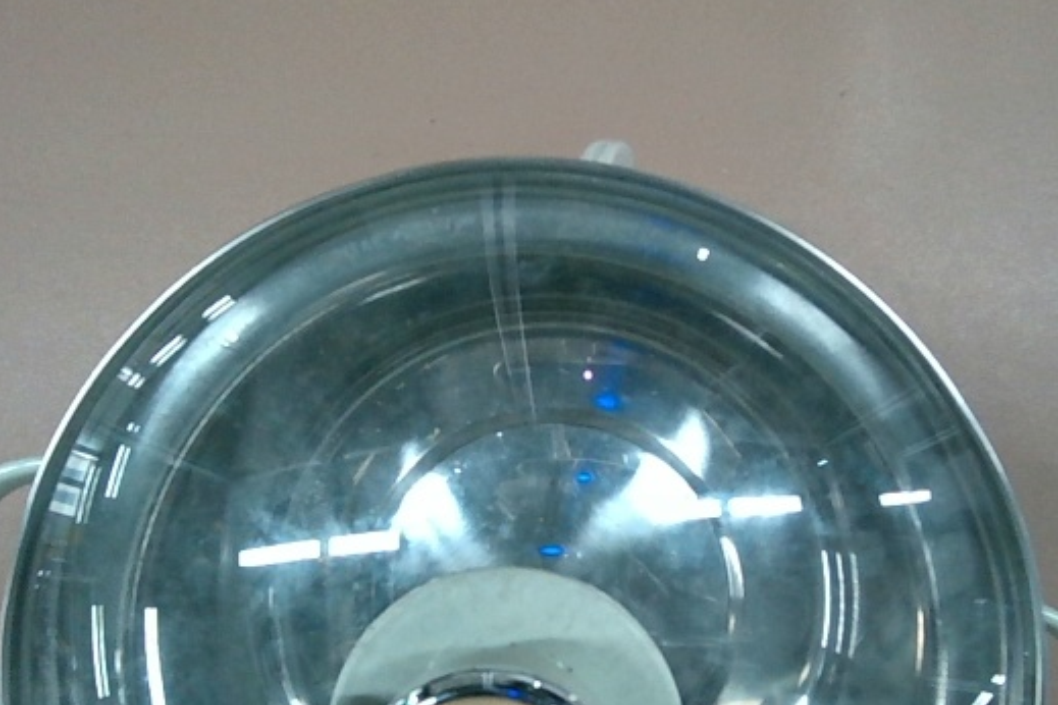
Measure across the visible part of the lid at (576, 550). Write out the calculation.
Actual size: about 21.5 cm
Edges: (42, 473), (1036, 618)
Size in pixels = sqrt((1036 - 42)^2 + (618 - 473)^2) = 1005 px
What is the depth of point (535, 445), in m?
0.190
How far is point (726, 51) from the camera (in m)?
0.309
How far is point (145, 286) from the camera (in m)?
0.312
